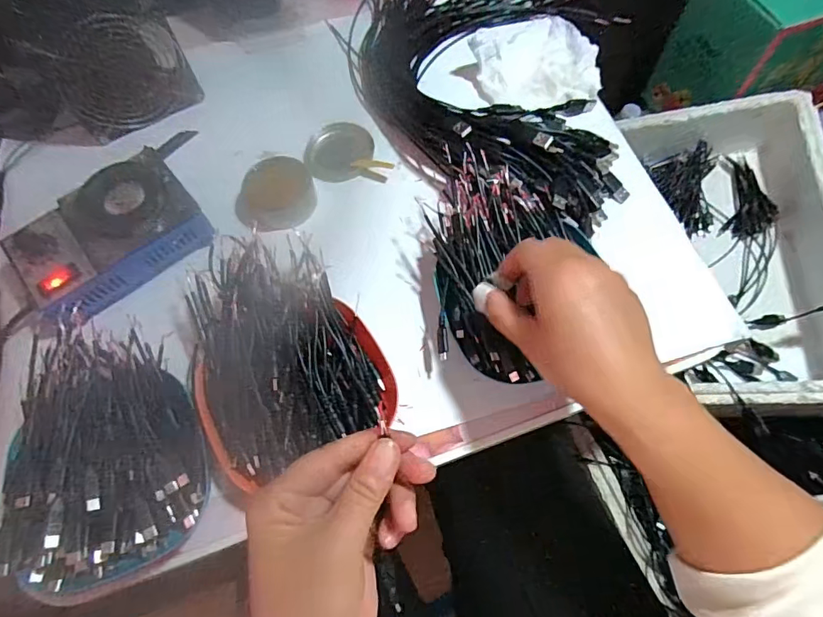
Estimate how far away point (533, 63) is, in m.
0.492
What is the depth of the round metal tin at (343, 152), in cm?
48.3
